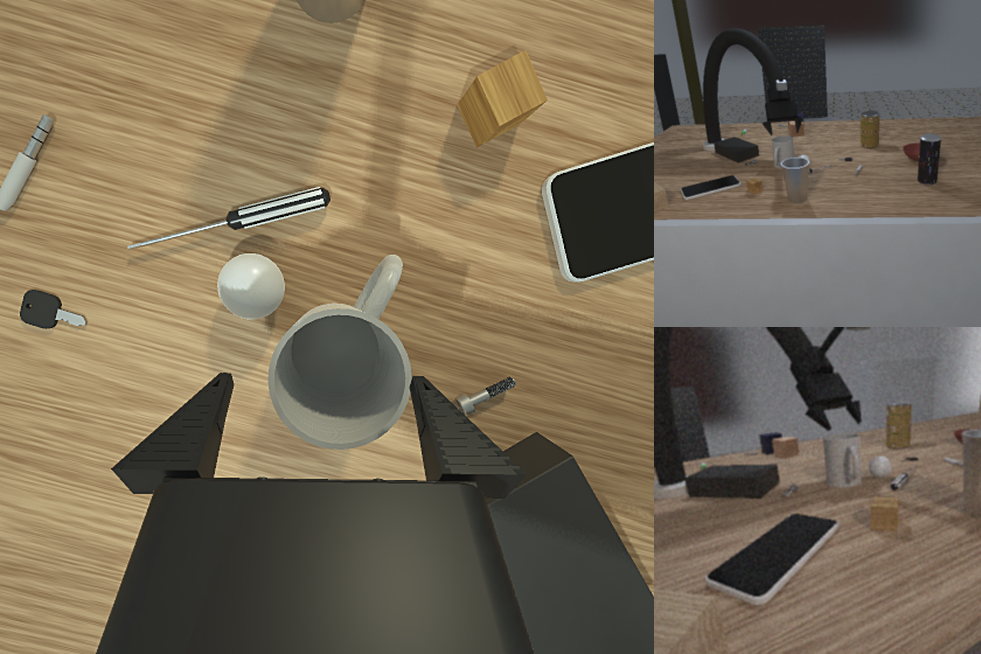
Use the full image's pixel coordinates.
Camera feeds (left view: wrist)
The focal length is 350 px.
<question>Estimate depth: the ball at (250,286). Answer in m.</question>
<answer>approx. 0.206 metres</answer>
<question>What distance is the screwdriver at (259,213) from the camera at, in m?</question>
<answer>approx. 0.231 metres</answer>
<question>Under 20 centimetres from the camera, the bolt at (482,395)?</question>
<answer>no</answer>
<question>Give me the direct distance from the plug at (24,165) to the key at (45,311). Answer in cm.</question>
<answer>approx. 9.8 centimetres</answer>
